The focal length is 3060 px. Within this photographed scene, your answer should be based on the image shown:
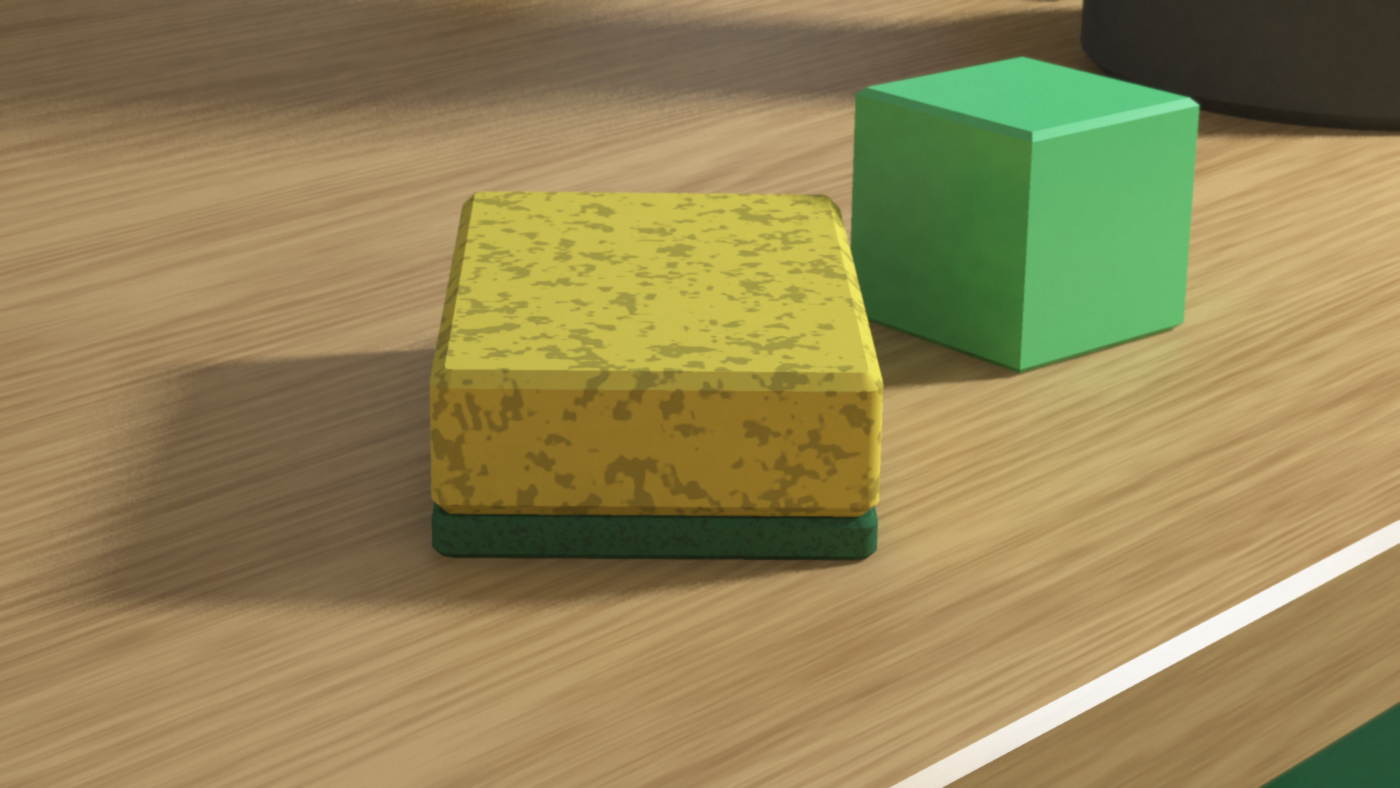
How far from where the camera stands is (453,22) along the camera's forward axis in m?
0.73

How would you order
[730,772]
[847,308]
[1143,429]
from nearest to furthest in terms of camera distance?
[730,772] < [847,308] < [1143,429]

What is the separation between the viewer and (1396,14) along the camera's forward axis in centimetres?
63.2

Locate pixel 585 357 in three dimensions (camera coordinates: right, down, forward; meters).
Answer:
(-0.015, -0.005, 0.410)

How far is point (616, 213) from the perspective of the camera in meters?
0.48

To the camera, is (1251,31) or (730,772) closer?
(730,772)

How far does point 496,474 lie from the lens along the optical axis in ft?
1.34

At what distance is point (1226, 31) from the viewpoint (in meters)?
0.65

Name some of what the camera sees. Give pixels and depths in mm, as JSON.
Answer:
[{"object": "sponge", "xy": [654, 381], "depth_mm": 404}]

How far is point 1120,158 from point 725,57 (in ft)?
0.73

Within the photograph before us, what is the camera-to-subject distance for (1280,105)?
64.4 centimetres

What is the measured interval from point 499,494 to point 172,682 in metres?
0.06

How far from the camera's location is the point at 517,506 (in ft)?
1.34

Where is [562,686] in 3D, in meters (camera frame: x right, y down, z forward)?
(-0.017, 0.036, 0.374)

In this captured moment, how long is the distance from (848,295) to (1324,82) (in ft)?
0.77

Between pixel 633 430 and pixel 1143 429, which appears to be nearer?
pixel 633 430

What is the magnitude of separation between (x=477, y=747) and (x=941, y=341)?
6.48 inches

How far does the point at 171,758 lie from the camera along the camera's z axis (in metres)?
0.35
